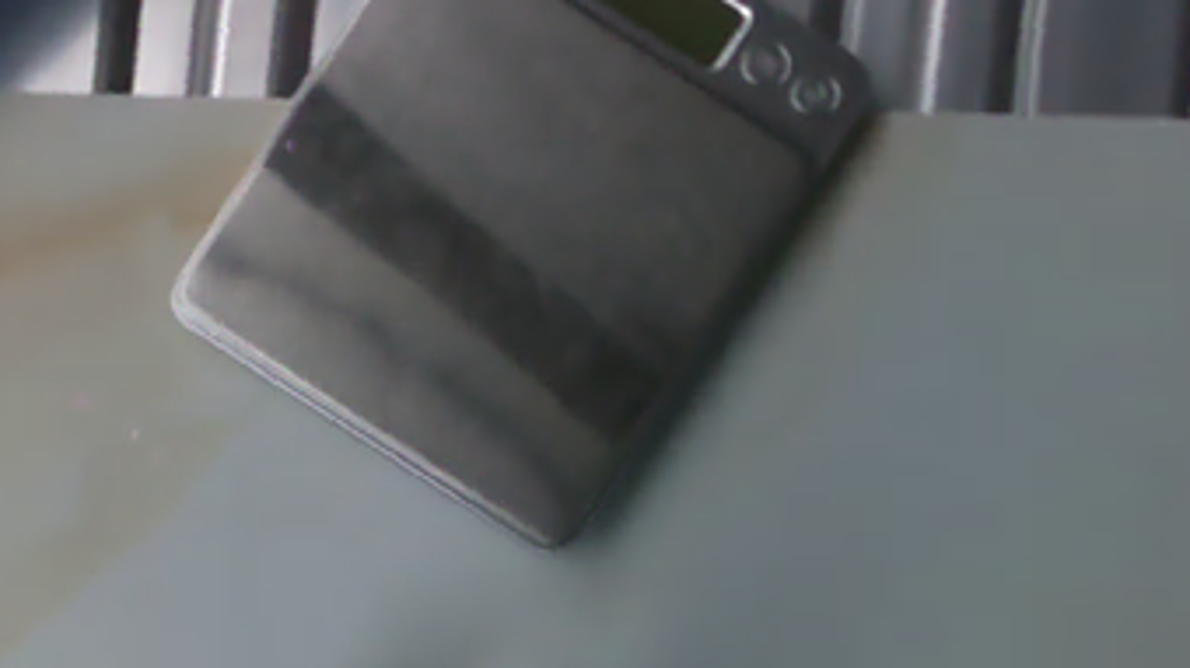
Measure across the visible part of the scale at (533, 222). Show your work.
Actual span ≈ 10.4 cm
Opposite edges: (322, 62), (726, 326)
Apparent span = √((726 − 322)² + (326 − 62)²) = 483 px
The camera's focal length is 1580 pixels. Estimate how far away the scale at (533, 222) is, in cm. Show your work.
Distance from the camera = focal length × actual span / apparent span = 1580 × 10.4 / 483 = 34.0 cm
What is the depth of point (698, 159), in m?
0.338
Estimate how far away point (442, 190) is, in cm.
34.0
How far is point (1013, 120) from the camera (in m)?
0.349
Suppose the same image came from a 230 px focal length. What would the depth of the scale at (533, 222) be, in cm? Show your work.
Distance from the camera = focal length × actual span / apparent span = 230 × 10.4 / 483 = 5.0 cm
